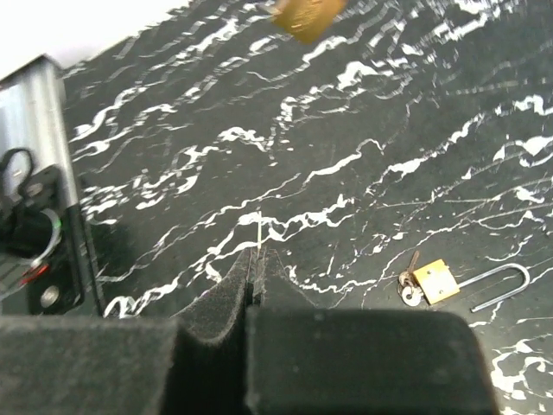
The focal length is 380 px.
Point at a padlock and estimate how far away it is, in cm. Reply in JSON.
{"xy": [436, 280], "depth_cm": 30.5}
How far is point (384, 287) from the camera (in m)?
0.325
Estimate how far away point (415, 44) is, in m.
0.397
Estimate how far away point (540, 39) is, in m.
0.359
